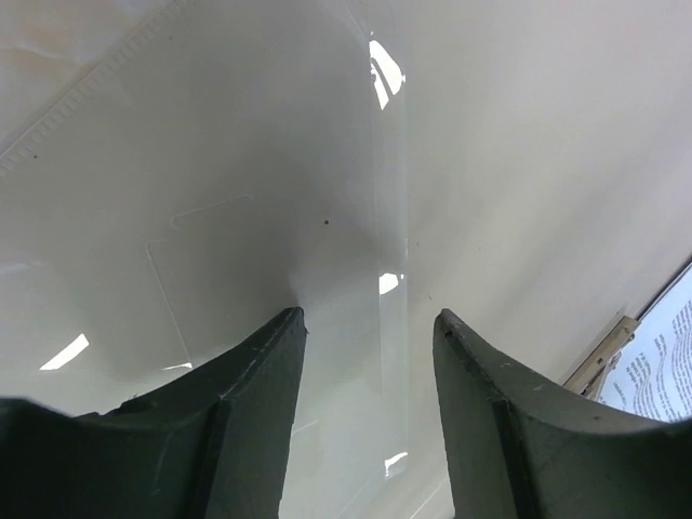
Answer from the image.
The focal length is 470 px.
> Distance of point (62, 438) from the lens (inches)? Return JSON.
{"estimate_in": 1.6}
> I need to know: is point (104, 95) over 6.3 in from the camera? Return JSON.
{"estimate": false}
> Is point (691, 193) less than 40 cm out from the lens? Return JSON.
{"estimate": true}
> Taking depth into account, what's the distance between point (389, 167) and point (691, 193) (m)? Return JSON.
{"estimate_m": 0.207}
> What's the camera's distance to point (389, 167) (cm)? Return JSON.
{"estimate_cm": 15.1}
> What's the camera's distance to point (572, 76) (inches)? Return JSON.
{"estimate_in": 6.8}
